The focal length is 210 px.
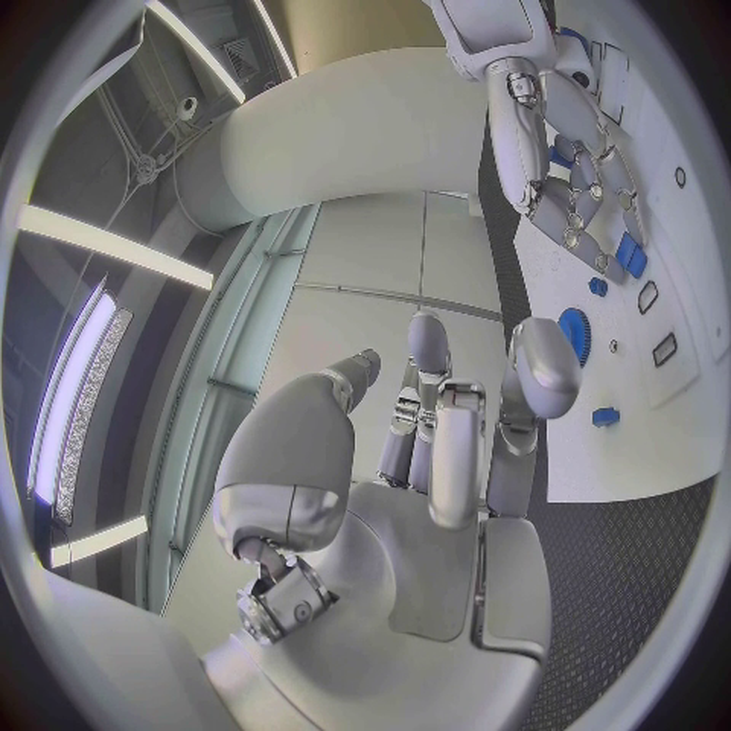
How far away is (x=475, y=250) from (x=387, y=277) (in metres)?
0.725

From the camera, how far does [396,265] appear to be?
1.413 m

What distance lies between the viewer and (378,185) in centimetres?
109.3

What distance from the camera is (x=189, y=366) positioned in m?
1.206

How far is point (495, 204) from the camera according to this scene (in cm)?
41.7

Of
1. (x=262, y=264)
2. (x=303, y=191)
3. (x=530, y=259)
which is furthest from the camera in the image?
(x=262, y=264)

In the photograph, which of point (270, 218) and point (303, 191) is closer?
point (303, 191)

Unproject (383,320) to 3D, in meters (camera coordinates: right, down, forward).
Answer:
(0.085, -0.236, 1.303)

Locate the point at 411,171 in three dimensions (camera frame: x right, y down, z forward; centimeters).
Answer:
(24.6, -91.0, 98.2)

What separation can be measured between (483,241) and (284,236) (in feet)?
6.041

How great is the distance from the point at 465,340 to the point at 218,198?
193.1 cm

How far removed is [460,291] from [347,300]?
77.3cm

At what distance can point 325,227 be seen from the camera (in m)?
1.585

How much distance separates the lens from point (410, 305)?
51.72 inches

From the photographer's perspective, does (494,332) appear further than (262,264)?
No

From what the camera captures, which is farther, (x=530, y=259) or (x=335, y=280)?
(x=335, y=280)

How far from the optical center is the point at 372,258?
4.741ft

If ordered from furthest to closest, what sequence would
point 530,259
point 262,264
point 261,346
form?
point 262,264 > point 261,346 > point 530,259

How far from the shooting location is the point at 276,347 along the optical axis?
1308 mm

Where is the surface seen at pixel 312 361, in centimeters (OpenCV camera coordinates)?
(-35.3, -2.5, 125.7)

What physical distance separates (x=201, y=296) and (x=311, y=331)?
3.033 feet

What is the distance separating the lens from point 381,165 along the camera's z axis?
97.1 cm

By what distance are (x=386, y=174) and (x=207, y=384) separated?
1.775 metres
